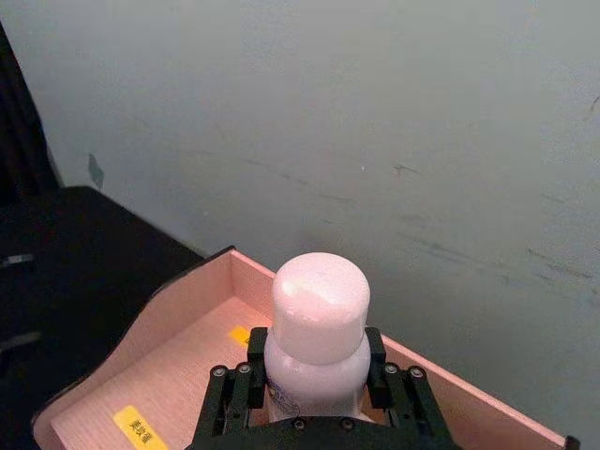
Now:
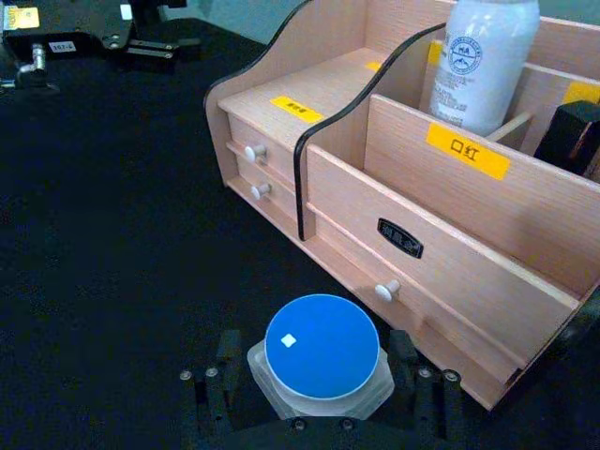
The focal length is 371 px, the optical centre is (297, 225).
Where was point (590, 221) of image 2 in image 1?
out of view
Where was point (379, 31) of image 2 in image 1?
[244, 288]
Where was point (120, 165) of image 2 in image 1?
out of view
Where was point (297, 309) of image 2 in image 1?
out of view
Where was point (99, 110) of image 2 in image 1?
out of view
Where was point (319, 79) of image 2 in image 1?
[177, 364]
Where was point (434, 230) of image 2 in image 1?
out of view
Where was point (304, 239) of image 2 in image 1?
out of view
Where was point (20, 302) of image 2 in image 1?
out of view
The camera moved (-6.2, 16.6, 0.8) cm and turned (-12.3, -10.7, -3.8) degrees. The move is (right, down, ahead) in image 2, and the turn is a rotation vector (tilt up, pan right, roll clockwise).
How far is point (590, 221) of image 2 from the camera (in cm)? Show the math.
Match in image 1: out of view, so can't triangulate
Estimated depth ≈ 17.2 cm
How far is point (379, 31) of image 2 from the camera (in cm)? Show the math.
Match in image 1: (244, 288)
Lens distortion: small
Corrected for the turn = (244, 288) rotated by (12.3, 10.7, 3.8) degrees = (313, 206)
Shift in y = 206 − 31 = 175 px
Pixels from centre = 206 − 225 = -19 px
Depth = (focal length × move down − pixels from centre × move ahead) ÷ shift = (371 × 16.6 − (-19) × 0.8) ÷ 175 = (6158.6 − (-15.2)) ÷ 175 = 6173.8 ÷ 175 = 35.3 cm
